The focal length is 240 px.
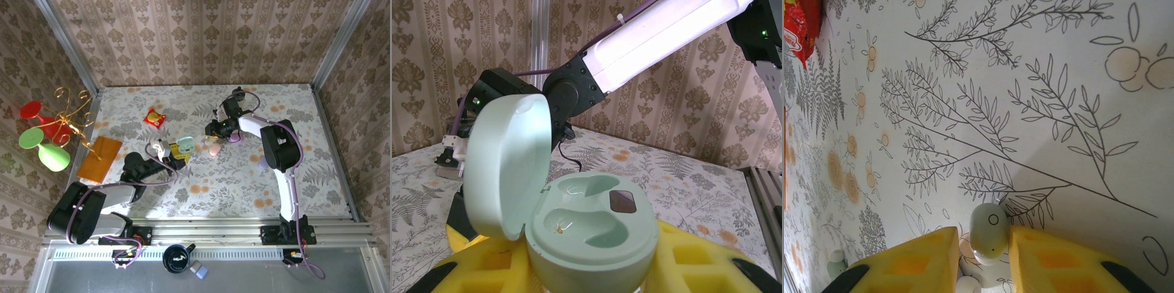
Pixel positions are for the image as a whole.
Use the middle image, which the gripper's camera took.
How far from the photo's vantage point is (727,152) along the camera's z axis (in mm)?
683

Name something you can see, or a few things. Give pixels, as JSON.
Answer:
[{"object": "mint charging case", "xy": [593, 244]}]

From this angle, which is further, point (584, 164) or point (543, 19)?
point (543, 19)

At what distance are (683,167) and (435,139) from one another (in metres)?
0.632

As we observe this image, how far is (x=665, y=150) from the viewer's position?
76.2 centimetres

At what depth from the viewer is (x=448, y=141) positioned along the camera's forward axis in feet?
1.015

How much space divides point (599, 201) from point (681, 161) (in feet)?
2.036

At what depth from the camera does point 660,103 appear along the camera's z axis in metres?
0.720

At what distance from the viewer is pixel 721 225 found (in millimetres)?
413

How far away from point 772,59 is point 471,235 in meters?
0.386

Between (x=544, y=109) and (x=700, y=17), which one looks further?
(x=700, y=17)

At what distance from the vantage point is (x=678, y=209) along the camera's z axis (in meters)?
0.443

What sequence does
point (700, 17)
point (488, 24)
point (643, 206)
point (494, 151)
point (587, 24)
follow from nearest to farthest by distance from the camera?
point (494, 151) → point (643, 206) → point (700, 17) → point (488, 24) → point (587, 24)

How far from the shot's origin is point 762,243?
38.5 centimetres

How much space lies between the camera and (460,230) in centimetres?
26.5

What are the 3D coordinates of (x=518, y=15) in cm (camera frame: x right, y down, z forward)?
(-21.7, -40.2, 72.2)

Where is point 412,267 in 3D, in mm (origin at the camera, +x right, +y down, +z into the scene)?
(-209, 141, 277)

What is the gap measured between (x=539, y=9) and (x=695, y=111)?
0.591 m
